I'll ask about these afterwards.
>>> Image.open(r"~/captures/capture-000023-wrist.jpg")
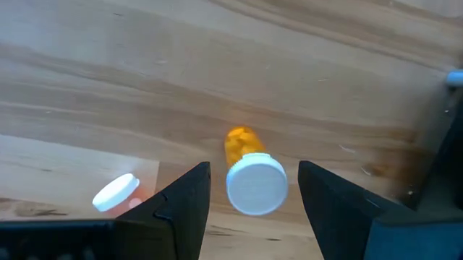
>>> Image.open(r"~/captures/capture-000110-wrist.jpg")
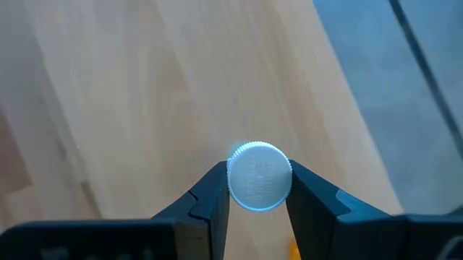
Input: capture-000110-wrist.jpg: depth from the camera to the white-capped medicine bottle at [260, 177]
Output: about 9.2 cm
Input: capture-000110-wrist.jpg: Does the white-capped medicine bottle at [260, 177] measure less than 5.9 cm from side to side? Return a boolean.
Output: true
